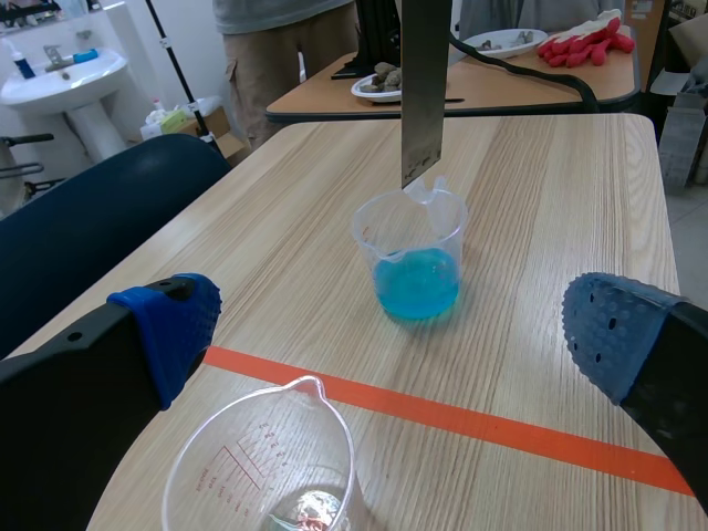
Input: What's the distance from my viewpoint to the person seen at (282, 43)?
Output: 44.4 in
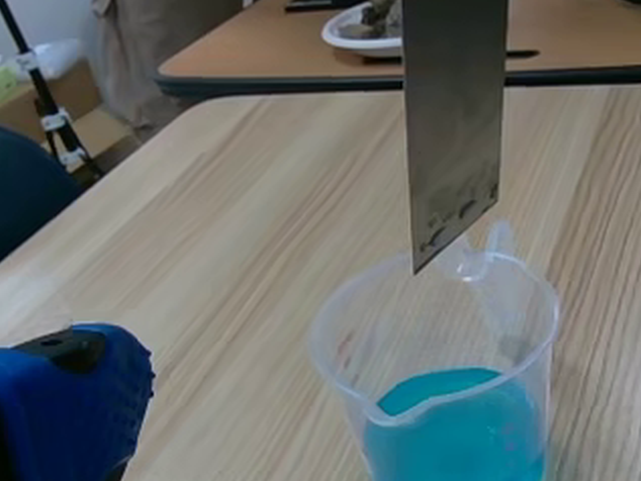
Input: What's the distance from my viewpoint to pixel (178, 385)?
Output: 17.2 in
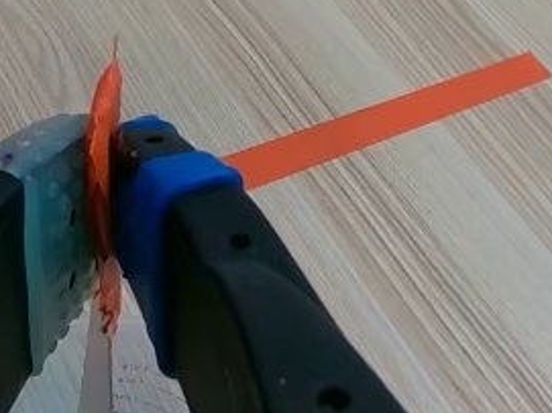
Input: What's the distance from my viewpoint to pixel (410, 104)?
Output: 16.1 in
